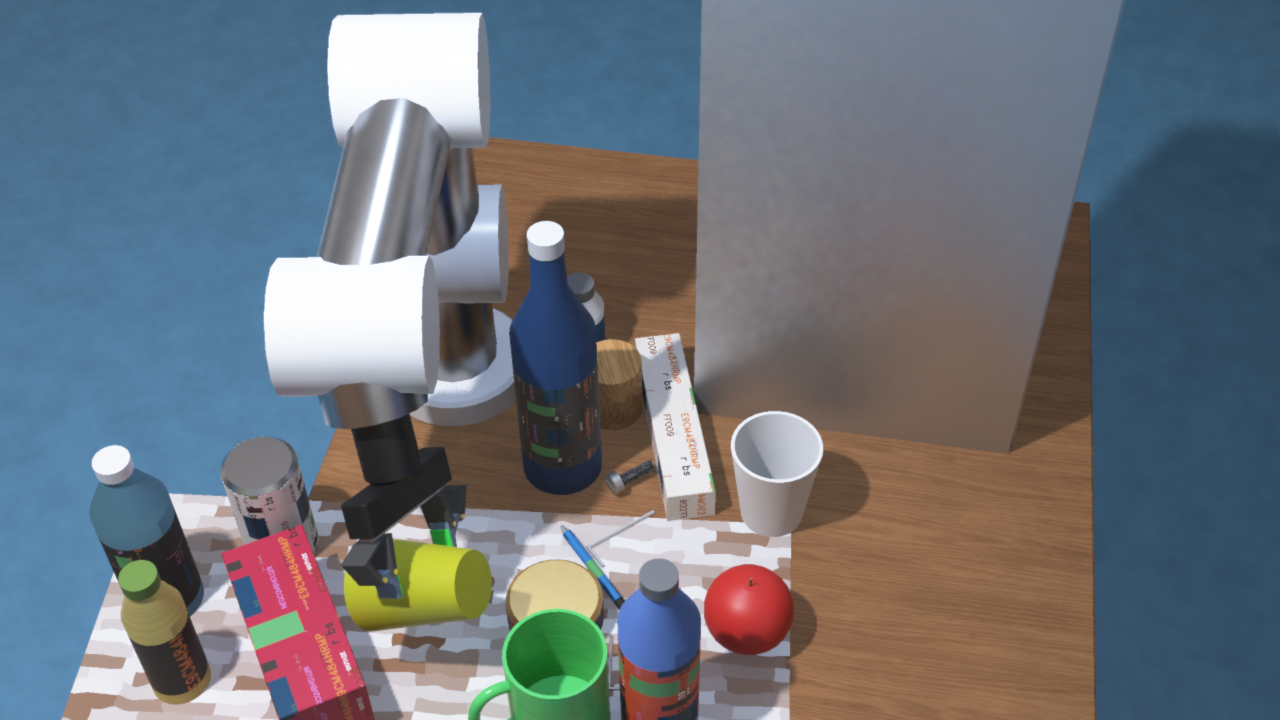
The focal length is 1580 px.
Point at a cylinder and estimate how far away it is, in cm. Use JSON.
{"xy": [619, 384], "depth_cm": 150.0}
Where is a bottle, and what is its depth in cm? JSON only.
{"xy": [141, 524], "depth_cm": 130.0}
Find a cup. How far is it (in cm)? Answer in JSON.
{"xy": [425, 588], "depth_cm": 126.5}
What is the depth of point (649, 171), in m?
1.808
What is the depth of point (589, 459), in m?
1.474
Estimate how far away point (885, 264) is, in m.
1.371
